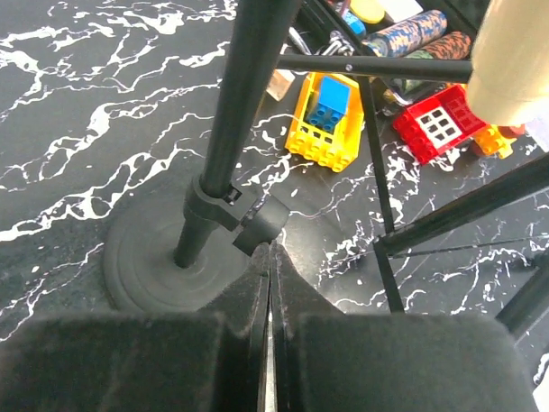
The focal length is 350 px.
[request] Which sits further from the lens, the spot at x=546, y=406 or the small black round-based mic stand at x=198, y=216?
A) the small black round-based mic stand at x=198, y=216
B) the spot at x=546, y=406
[reply] B)
[request] How far away from the viewer does the spot at x=54, y=40 sit?
A) 12.2 in
B) 19.9 in
C) 32.3 in
D) 52.4 in
[reply] A)
[request] From the camera's point of view, is the spot at x=252, y=35 more than 5.7 in away?
A) Yes
B) No
[reply] B)
[request] the camera and the spot at x=216, y=90 less than 26 in apart?
A) No
B) Yes
[reply] B)
[request] Under 20 in from the camera, the spot at x=159, y=281?
A) Yes
B) No
[reply] A)
